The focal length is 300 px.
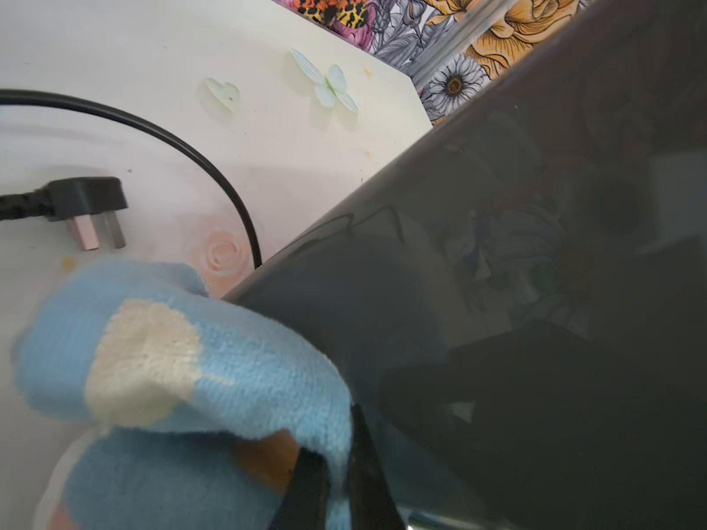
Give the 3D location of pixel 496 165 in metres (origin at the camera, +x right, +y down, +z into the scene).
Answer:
(0.037, -0.024, 0.079)

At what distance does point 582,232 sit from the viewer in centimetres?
6.9

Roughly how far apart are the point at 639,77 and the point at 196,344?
11.4cm

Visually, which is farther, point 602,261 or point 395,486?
point 395,486

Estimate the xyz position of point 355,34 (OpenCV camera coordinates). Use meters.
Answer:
(0.002, -0.413, 0.558)

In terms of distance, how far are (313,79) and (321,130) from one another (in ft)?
0.283

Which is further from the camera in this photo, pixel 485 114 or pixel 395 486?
pixel 395 486

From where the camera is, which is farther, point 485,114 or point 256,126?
point 256,126

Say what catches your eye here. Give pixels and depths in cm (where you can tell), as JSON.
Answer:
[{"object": "blue cloth", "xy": [181, 357], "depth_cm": 7.3}, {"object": "black cord", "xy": [39, 94]}]

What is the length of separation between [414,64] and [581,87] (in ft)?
2.537

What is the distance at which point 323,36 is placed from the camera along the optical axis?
1.532ft

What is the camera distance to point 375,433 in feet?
0.343

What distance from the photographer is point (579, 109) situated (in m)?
0.069

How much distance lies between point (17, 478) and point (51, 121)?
0.586ft

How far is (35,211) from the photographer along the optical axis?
0.458 ft

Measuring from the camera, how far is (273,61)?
35.4cm

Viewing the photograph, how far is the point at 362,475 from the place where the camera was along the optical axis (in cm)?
6.9

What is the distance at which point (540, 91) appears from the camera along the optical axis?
73 millimetres
